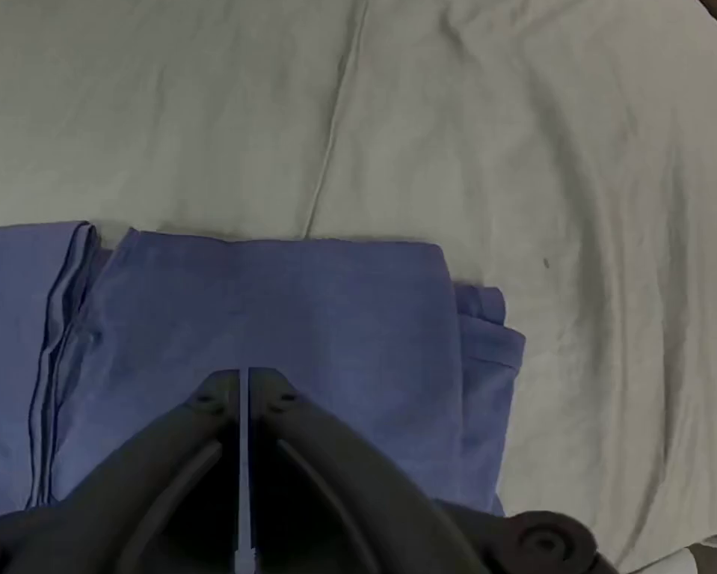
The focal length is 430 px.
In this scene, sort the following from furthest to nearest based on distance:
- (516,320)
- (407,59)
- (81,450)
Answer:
(407,59), (516,320), (81,450)

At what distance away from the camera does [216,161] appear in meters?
0.240

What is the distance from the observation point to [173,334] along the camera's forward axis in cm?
19.4

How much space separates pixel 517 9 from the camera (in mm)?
303

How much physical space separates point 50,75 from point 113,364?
283 mm

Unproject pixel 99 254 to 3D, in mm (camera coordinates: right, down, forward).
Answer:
(-146, -14, 210)

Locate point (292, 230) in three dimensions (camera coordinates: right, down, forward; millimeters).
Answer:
(-35, -30, 226)

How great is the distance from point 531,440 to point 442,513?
0.508 feet

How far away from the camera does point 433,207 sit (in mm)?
234

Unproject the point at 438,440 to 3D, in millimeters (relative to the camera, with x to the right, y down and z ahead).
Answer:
(35, 63, 172)

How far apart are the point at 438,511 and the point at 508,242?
0.618ft

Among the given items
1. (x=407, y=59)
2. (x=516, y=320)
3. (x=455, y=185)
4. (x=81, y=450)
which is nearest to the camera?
(x=81, y=450)

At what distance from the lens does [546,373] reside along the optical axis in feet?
0.676

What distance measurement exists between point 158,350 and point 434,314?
131 mm

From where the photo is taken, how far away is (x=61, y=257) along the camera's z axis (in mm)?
200

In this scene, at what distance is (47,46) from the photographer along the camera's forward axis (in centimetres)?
28.4

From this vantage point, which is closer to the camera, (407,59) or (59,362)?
(59,362)

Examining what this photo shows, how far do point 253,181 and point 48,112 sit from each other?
0.652 ft

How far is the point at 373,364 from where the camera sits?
18.7 centimetres

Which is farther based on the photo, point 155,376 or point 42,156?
point 42,156

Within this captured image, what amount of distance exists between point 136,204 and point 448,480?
223mm

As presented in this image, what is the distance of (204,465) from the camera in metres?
0.072
